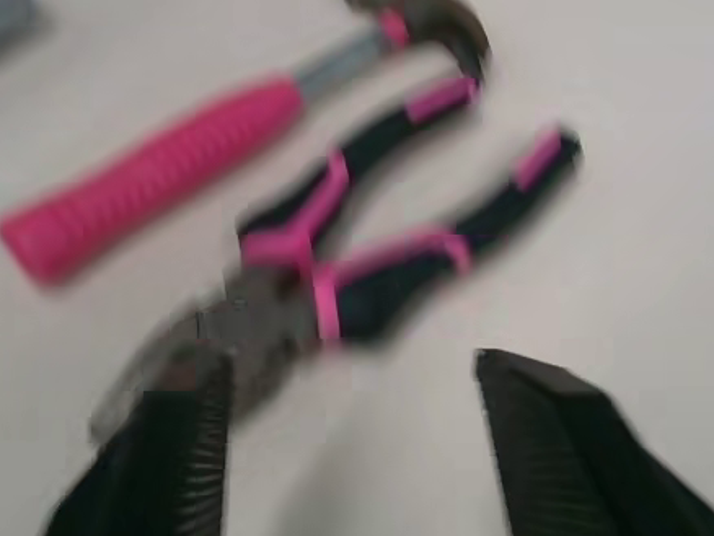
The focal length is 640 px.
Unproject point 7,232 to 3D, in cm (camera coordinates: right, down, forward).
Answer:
(-9.1, -1.0, 15.6)

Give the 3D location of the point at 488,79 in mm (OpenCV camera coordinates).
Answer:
(41, -59, 208)

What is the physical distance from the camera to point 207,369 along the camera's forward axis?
0.089m

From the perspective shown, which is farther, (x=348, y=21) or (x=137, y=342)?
(x=348, y=21)

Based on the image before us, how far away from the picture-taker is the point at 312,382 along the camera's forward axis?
5.55 inches

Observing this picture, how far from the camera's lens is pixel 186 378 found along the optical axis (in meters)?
0.083

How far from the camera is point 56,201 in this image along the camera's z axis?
164mm

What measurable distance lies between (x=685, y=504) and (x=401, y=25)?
18.9 cm

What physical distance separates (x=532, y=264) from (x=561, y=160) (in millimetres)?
35

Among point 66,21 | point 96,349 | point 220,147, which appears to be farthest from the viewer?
point 66,21

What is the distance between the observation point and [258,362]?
0.136m

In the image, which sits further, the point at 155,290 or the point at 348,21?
the point at 348,21

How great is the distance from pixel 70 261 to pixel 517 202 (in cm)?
11.8

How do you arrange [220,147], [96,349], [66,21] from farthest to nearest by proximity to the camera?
[66,21]
[220,147]
[96,349]

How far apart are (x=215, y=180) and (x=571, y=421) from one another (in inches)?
5.24

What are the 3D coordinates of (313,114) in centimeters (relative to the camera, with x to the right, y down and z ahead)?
(-1.4, -4.7, 19.9)

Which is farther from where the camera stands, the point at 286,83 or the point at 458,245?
the point at 286,83

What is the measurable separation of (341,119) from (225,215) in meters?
0.050

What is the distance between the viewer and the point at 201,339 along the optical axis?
5.33 inches

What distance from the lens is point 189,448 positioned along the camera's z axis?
0.224 ft

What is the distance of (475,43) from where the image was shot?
21.0 cm

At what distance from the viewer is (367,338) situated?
147mm

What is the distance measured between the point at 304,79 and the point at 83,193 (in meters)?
0.077
